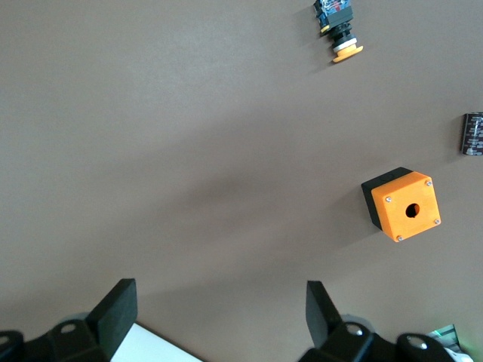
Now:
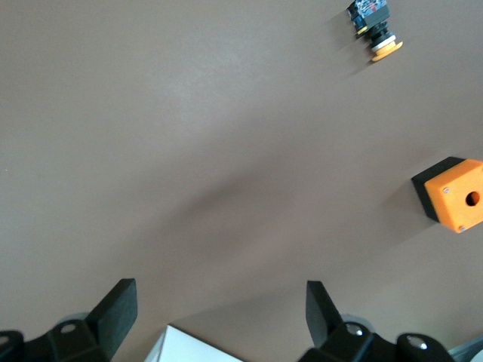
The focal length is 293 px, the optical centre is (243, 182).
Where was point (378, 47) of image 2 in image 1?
[339, 48]
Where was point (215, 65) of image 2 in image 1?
[172, 45]
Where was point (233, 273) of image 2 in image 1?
[175, 260]
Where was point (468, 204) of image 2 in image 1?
[407, 215]
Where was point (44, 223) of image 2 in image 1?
out of view
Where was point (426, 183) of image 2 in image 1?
[372, 190]
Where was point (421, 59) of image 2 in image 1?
[382, 66]
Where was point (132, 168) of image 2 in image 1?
[76, 142]
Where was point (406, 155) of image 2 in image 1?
[358, 161]
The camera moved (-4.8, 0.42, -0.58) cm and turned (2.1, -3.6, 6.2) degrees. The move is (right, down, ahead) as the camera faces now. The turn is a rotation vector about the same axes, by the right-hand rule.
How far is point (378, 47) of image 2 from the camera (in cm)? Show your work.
Same point in image 1: (339, 48)
Lens distortion: small
Without the rotation = (339, 48) rotated by (-2.1, 3.6, -6.2) degrees = (343, 48)
Disparity in x = 343 − 378 = -35 px
Pixels from centre = 343 − 243 = 100 px
Depth = (focal length × move right − pixels from centre × move ahead) ÷ disparity = (293 × (-4.8) − 100 × (-0.58)) ÷ (-35) = (-1406.4 − (-58)) ÷ (-35) = -1348.4 ÷ (-35) = 38.5 cm
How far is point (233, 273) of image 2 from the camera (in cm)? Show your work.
Same point in image 1: (175, 260)
Lens distortion: small
Without the rotation = (175, 260) rotated by (-2.1, 3.6, -6.2) degrees = (203, 277)
Disparity in x = 203 − 233 = -30 px
Pixels from centre = 203 − 243 = -40 px
Depth = (focal length × move right − pixels from centre × move ahead) ÷ disparity = (293 × (-4.8) − (-40) × (-0.58)) ÷ (-30) = (-1406.4 − 23.2) ÷ (-30) = -1429.6 ÷ (-30) = 47.7 cm
